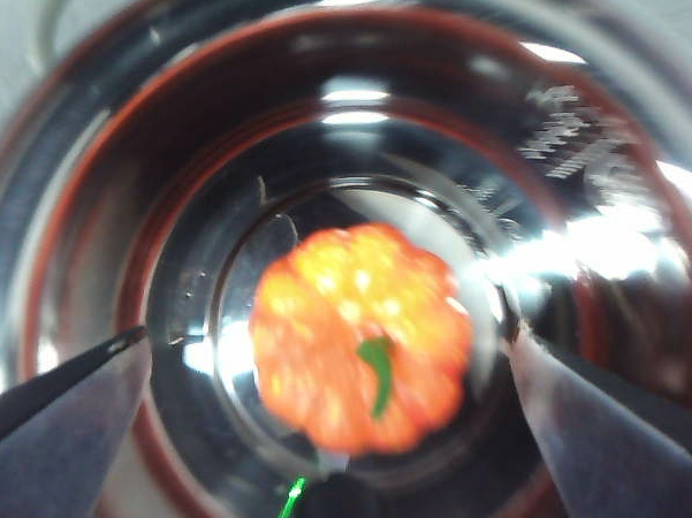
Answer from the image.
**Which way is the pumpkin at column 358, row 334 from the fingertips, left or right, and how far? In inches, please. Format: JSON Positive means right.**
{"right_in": 0.3}

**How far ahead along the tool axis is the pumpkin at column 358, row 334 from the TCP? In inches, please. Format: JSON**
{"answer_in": 0.9}

